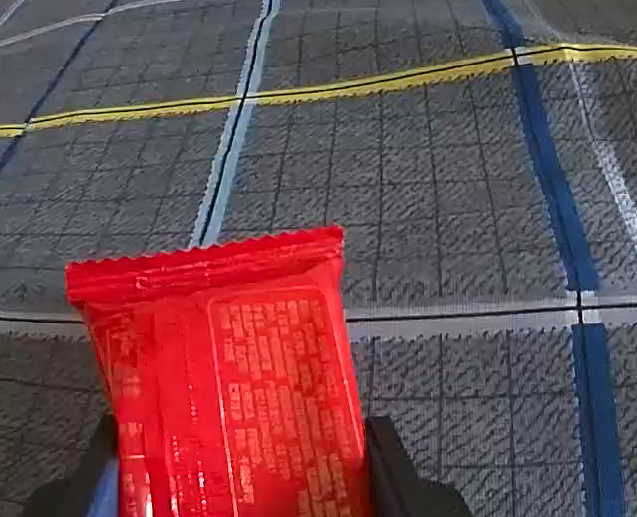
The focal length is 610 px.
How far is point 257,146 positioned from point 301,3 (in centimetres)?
11.2

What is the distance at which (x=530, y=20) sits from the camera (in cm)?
22.8

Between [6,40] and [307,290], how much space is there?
1.040 feet

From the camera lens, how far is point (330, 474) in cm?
10.2

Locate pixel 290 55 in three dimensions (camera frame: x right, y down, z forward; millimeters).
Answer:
(-10, -85, 244)

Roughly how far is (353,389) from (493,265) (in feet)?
0.205

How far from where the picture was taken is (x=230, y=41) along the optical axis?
10.33 inches

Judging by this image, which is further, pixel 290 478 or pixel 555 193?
pixel 555 193

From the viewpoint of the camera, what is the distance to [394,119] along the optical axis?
0.668ft

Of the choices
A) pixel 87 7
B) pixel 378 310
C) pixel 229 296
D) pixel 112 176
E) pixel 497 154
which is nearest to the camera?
pixel 229 296

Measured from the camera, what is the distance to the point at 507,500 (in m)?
0.115

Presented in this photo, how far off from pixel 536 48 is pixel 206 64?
0.137 meters

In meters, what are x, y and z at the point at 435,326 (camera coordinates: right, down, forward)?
(0.029, 0.017, 0.146)

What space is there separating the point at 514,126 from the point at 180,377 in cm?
13.8

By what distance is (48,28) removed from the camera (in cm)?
32.5

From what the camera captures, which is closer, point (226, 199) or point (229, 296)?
point (229, 296)

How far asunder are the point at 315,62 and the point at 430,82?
0.050 metres

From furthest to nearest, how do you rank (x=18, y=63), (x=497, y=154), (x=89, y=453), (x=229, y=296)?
(x=18, y=63) > (x=497, y=154) > (x=229, y=296) > (x=89, y=453)

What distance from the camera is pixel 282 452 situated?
4.09 inches

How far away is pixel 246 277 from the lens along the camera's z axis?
12.3 centimetres

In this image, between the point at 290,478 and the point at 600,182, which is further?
the point at 600,182

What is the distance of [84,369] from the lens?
0.153 meters

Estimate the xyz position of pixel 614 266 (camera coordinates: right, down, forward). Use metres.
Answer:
(0.079, 0.002, 0.148)
